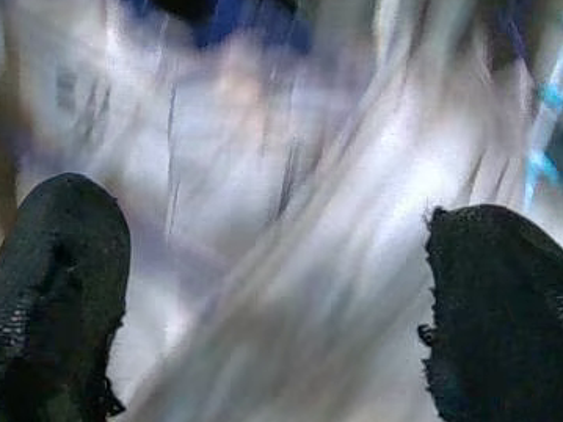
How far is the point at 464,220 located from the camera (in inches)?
3.94

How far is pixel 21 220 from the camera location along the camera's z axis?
0.255 ft

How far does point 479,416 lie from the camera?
8.7 cm

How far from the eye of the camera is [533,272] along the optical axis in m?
0.078

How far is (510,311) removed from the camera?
78 millimetres

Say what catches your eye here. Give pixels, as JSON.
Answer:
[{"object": "blurred garment", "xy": [246, 204]}]
